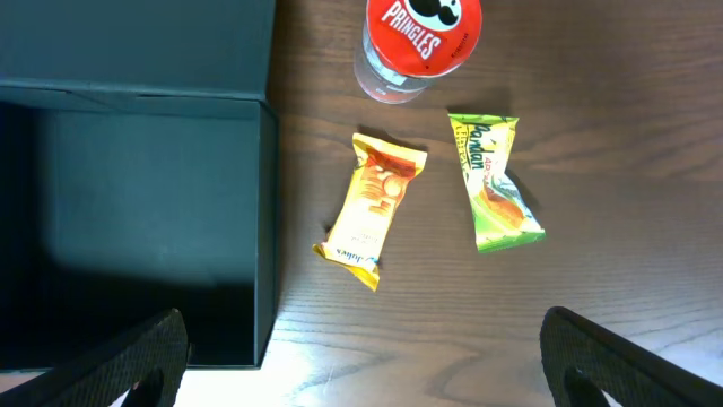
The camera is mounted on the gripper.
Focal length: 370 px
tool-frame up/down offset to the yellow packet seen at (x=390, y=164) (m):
down 0.027
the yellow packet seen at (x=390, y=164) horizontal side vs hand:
right
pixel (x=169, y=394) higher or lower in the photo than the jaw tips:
lower
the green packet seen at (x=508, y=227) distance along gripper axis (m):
0.200
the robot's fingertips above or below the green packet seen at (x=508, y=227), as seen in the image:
below
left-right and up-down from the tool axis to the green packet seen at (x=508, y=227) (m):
right 0.126, down 0.077
